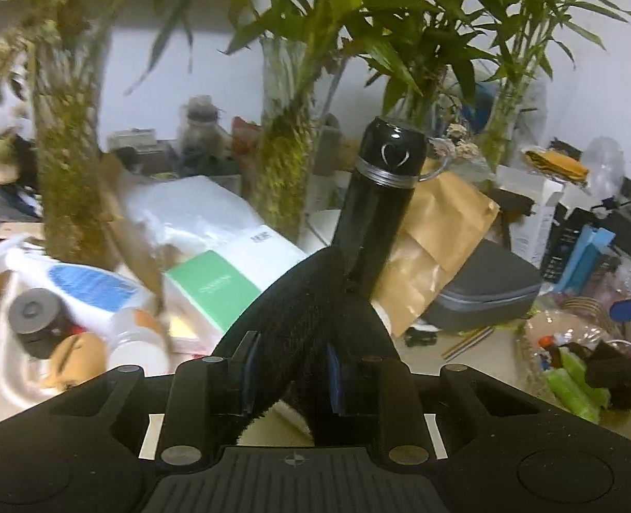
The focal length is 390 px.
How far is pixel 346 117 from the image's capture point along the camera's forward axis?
102.6cm

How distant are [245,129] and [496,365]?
661 millimetres

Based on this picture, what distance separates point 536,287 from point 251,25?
51.0cm

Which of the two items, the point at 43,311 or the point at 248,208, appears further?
the point at 248,208

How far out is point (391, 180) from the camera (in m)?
0.341

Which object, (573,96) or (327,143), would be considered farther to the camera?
(573,96)

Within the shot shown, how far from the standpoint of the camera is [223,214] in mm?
436

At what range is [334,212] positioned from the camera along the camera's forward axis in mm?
689

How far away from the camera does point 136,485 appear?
48mm

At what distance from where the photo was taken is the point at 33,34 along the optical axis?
137 millimetres

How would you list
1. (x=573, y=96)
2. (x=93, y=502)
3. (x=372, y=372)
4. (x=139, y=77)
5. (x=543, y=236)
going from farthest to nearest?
(x=573, y=96) → (x=139, y=77) → (x=543, y=236) → (x=372, y=372) → (x=93, y=502)

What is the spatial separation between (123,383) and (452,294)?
0.411m

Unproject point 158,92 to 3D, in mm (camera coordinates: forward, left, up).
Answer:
(790, 364, 386)

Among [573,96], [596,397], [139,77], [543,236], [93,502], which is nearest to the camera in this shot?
[93,502]

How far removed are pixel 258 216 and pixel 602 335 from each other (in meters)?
0.569

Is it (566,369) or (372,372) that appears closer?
(372,372)

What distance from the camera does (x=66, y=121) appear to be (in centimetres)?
31.3

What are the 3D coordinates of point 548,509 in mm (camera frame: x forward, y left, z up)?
(42, -37, -39)

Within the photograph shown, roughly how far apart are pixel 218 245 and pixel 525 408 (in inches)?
13.59

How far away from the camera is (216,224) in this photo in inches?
16.36

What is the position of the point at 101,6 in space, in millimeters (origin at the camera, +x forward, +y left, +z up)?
(266, 199, 239)

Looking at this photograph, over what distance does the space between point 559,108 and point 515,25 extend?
857mm

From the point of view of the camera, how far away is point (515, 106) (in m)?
0.641
